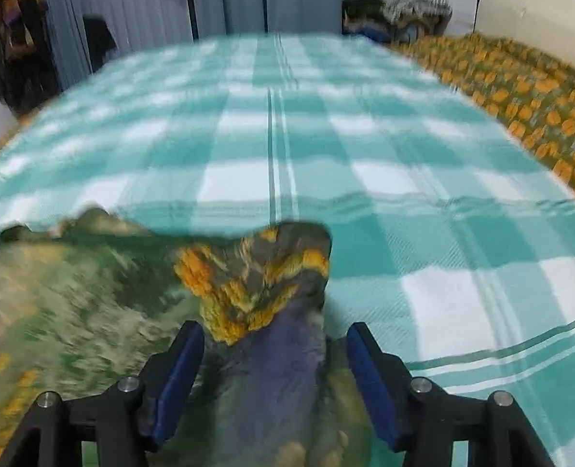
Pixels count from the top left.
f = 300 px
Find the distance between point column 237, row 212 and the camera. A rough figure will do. Approximately 11 in.
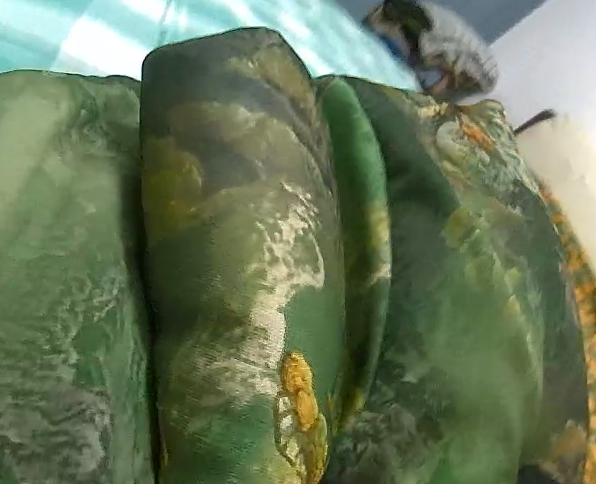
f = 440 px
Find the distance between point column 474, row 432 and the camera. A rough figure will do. Approximately 5 in.
